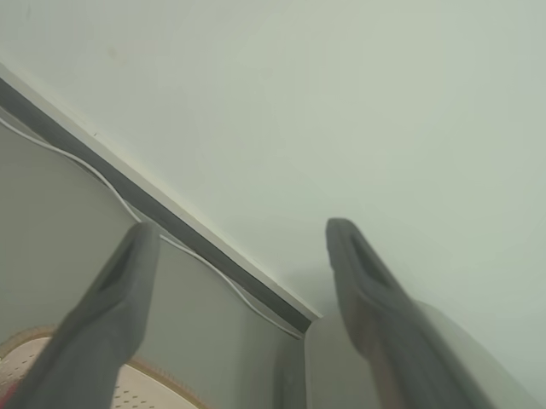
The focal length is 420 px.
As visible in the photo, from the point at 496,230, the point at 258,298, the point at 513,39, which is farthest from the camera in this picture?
the point at 258,298

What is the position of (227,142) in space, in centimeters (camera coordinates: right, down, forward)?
(-7.5, -10.5, 69.6)

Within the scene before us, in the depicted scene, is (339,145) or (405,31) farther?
(339,145)

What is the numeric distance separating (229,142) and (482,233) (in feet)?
1.60

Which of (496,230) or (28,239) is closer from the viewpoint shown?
(28,239)

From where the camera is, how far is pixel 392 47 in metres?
0.58

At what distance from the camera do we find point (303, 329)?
0.97 metres

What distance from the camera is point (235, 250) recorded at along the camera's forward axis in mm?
846

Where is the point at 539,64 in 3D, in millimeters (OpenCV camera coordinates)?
(370, -195, 583)

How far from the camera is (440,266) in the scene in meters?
0.84

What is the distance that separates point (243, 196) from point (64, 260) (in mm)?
318

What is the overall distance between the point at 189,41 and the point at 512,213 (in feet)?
2.02

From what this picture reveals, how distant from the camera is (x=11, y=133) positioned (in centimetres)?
65.1

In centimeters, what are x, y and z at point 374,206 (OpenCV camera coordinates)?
(18.2, 0.3, 75.9)

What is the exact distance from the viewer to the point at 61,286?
22.92 inches

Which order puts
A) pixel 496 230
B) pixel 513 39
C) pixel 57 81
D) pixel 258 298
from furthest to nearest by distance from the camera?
pixel 258 298, pixel 496 230, pixel 57 81, pixel 513 39

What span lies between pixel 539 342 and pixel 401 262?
42.9 centimetres

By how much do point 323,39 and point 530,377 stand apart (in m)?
0.99

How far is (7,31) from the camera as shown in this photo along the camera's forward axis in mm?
596

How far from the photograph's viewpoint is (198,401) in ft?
1.53

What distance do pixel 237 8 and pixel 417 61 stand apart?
26.2cm

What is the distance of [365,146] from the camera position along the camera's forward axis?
2.234 feet

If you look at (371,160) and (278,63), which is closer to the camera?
(278,63)
